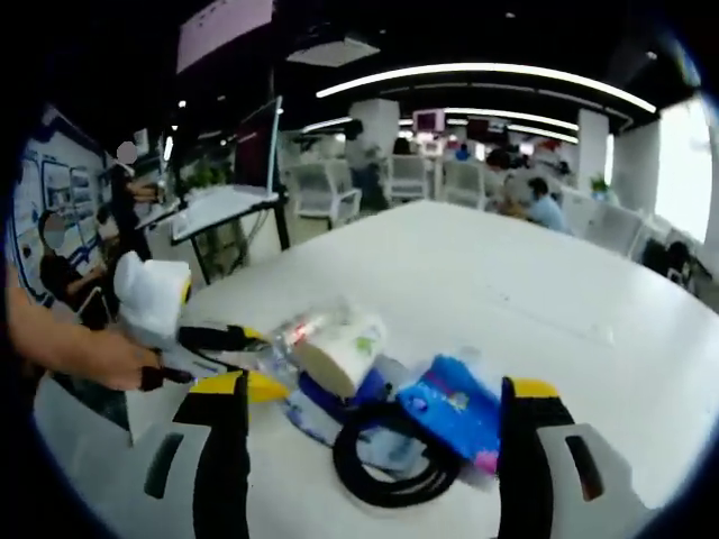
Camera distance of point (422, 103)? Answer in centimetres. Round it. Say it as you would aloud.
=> four hundred sixty-three centimetres
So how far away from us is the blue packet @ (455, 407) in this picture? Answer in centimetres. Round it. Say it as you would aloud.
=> nineteen centimetres
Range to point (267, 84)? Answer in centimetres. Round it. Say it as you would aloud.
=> forty-eight centimetres
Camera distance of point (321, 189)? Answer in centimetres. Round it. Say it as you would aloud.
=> one hundred ninety-seven centimetres
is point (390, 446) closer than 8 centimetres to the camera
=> no
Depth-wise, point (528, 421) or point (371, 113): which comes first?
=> point (528, 421)
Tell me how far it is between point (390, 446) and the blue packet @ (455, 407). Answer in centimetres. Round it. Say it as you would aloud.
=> seven centimetres
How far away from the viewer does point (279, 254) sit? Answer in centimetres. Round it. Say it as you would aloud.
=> fifty-eight centimetres
